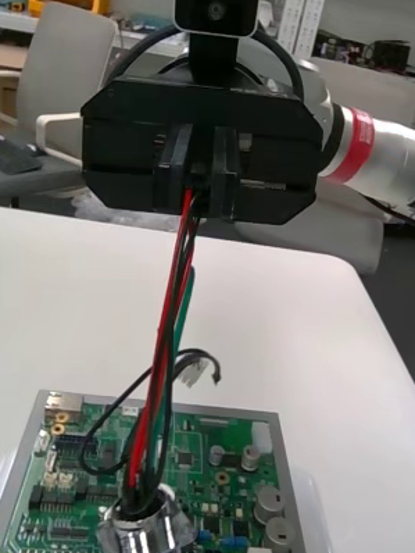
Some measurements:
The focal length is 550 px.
From the lens, the socket near (143, 545) is about 1.0 ft away.
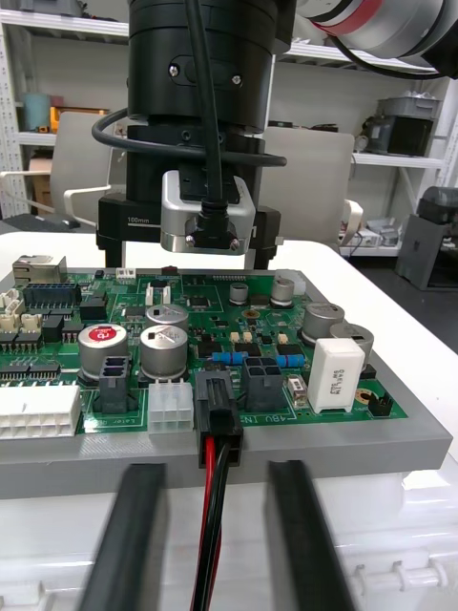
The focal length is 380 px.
From the lens, the spot at (343, 219) is about 5.8 ft away.
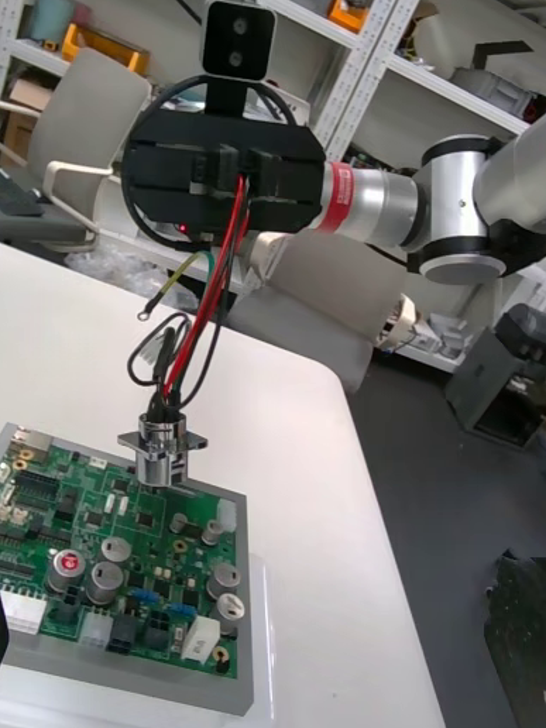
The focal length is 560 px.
From the lens, the socket near (164, 452) is about 1.1 ft away.
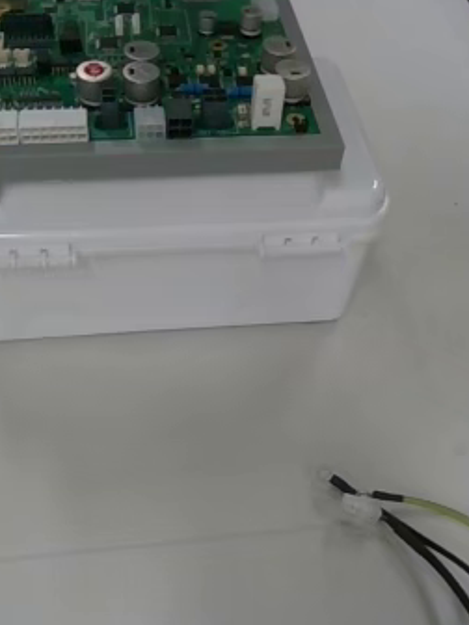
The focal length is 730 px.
From the lens, the spot at (412, 350) is about 1.6 ft away.
